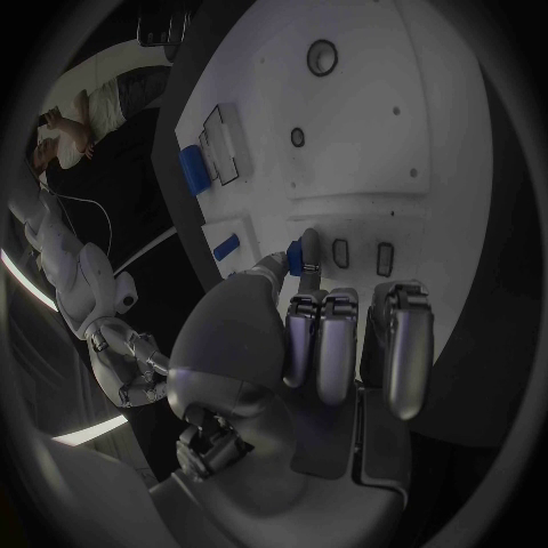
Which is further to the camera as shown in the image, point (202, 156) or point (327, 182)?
point (202, 156)

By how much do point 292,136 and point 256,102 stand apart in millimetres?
53

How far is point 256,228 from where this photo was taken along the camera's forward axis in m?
0.20

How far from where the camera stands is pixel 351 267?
0.417 ft

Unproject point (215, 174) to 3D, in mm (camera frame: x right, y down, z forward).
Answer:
(-85, -111, 190)

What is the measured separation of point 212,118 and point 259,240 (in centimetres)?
13.3

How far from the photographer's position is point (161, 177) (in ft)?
1.31

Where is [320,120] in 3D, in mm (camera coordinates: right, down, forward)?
(29, -82, 83)

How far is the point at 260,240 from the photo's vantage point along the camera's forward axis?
0.21m

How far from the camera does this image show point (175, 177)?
32.8 centimetres

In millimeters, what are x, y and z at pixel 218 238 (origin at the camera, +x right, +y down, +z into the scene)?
(-102, -51, 260)

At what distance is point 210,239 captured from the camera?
285mm

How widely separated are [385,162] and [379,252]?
0.170 feet

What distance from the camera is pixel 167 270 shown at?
3.856ft

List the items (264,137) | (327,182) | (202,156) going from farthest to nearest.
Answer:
(202,156)
(264,137)
(327,182)

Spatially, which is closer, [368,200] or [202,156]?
[368,200]

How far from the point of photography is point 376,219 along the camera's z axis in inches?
3.69

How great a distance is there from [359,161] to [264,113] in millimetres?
91

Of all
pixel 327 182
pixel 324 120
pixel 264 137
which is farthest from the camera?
pixel 264 137

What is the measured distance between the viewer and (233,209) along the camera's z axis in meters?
0.21

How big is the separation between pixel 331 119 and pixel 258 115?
75mm

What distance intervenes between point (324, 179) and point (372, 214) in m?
0.04
